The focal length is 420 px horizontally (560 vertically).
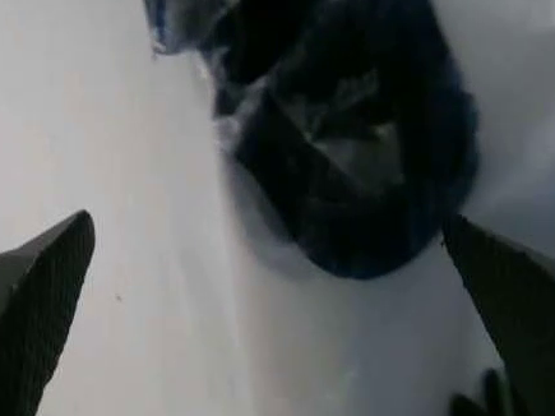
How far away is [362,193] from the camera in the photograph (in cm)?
13.1

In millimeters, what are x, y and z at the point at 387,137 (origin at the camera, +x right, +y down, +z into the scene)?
(31, -15, 127)

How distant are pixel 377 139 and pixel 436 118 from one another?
1.6cm

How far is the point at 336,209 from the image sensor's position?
0.133 metres

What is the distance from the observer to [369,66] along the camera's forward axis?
12.1cm

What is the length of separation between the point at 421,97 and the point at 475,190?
0.026 m

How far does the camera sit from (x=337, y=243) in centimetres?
13.5

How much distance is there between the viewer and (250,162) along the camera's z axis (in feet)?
0.452

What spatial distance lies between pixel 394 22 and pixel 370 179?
34 mm

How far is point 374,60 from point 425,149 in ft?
0.081

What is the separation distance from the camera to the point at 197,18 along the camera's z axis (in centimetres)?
11.7

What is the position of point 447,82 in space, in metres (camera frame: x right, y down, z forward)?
(0.046, -0.026, 0.122)

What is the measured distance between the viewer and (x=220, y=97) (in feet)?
0.437

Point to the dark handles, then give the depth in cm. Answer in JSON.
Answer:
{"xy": [356, 139], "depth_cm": 12.9}

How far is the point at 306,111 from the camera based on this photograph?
128 millimetres
